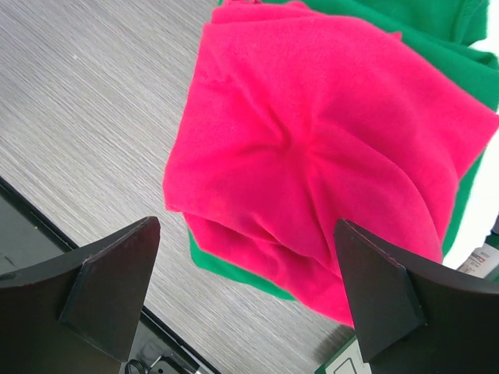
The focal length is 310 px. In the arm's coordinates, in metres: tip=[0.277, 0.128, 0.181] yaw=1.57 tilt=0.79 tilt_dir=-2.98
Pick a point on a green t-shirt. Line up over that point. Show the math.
Green t-shirt: at (437, 47)
Going straight down, the gripper lands at: (253, 212)
Gap right in the picture: about 0.101 m
Gap up in the picture: about 0.096 m
Picture right, in the arm's axes = (cos(yaw), sin(yaw)) = (cos(1.57), sin(1.57)) = (0.001, 1.000)
Picture up, in the arm's axes = (-sin(yaw), cos(yaw)) = (-1.000, 0.001)
Move = gap right * picture right + gap up * picture up = 0.101 * (0.001, 1.000) + 0.096 * (-1.000, 0.001) = (-0.096, 0.101) m
Goal = tip + move = (0.277, 0.128) + (-0.096, 0.101) = (0.181, 0.229) m
Distance to move = sqrt((-0.096)^2 + 0.101^2) = 0.139 m
Lined up before the move (within 0.02 m)? 0.139 >= 0.02, so no
